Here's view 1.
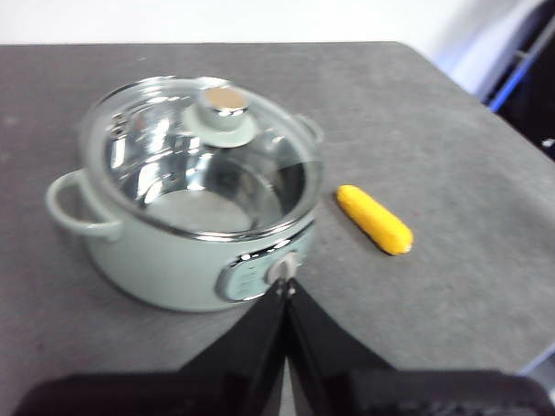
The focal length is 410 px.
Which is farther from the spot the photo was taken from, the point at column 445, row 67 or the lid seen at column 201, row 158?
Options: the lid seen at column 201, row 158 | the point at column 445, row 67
the point at column 445, row 67
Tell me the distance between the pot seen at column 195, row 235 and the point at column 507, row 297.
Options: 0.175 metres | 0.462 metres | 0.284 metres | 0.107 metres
0.462 metres
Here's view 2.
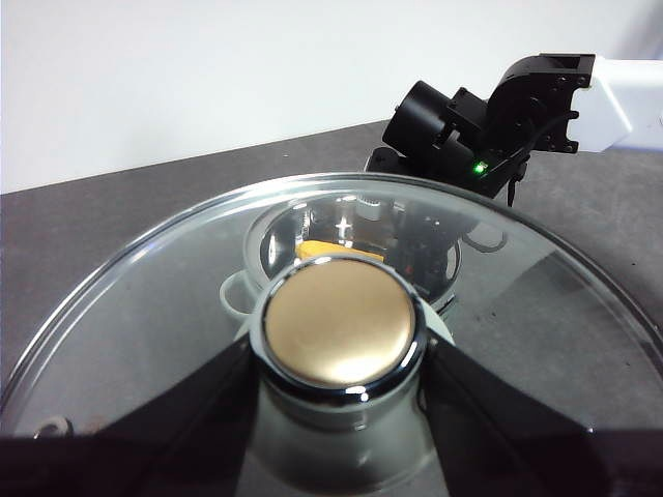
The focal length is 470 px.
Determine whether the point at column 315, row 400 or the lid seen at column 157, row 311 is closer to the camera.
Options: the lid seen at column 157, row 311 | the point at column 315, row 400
the point at column 315, row 400
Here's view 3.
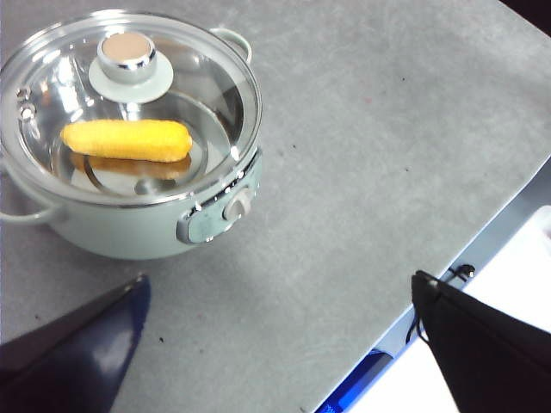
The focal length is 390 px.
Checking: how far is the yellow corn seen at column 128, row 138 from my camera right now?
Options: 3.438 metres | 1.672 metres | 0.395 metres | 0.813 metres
0.395 metres
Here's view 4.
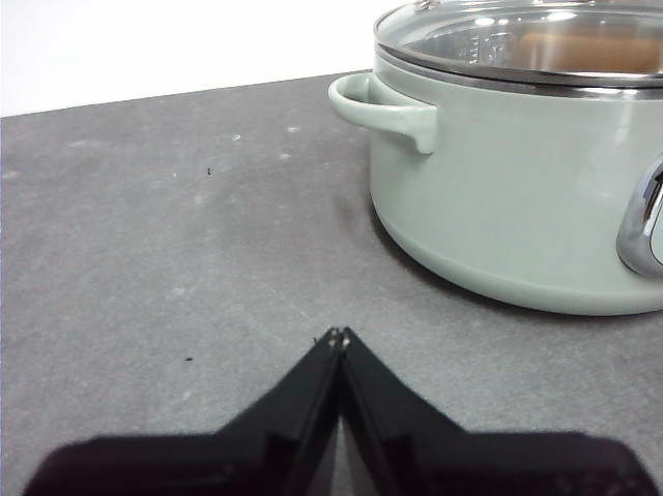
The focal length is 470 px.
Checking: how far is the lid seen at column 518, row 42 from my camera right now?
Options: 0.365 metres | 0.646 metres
0.365 metres
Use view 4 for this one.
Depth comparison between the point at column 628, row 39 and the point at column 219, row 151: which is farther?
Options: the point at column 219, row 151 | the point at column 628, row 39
the point at column 219, row 151
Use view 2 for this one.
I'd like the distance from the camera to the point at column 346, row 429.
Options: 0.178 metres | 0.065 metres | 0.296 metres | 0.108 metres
0.108 metres
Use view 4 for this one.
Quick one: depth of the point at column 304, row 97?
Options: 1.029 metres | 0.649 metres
0.649 metres
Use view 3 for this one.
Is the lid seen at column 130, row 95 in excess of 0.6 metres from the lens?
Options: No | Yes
No
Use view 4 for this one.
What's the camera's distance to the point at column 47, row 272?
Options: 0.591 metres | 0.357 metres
0.357 metres
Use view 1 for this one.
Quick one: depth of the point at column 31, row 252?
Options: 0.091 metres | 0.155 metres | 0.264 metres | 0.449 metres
0.449 metres
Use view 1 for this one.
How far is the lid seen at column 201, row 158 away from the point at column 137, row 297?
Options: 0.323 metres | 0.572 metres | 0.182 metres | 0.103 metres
0.182 metres
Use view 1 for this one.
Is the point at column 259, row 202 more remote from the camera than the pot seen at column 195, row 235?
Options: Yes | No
Yes
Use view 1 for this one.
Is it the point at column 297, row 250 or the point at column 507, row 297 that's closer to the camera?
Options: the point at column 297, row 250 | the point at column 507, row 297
the point at column 297, row 250
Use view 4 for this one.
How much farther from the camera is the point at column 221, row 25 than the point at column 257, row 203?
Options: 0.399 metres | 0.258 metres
0.258 metres
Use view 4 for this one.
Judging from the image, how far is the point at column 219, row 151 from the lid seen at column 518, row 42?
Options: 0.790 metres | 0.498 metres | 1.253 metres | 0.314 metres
0.314 metres
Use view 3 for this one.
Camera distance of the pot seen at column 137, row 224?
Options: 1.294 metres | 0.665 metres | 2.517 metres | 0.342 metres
0.342 metres
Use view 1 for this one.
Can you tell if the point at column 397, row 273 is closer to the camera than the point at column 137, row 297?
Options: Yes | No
No
